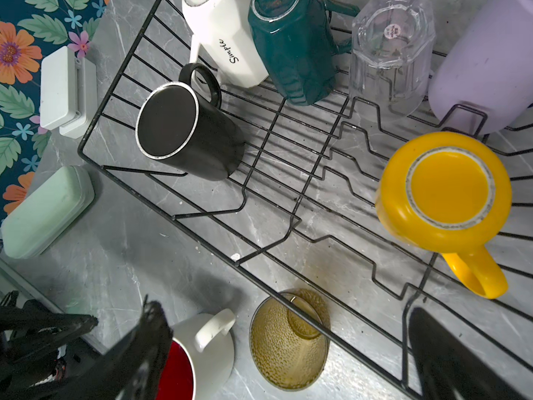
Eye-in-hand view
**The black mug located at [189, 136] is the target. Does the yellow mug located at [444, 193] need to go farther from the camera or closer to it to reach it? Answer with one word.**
Farther.

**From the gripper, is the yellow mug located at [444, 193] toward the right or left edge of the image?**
Right.

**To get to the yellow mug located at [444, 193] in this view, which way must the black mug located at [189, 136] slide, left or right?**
Right.

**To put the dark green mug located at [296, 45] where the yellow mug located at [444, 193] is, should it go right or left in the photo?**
Right.

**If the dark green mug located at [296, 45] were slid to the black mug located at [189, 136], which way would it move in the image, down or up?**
Down.

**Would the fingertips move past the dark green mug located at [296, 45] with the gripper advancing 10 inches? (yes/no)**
Yes.

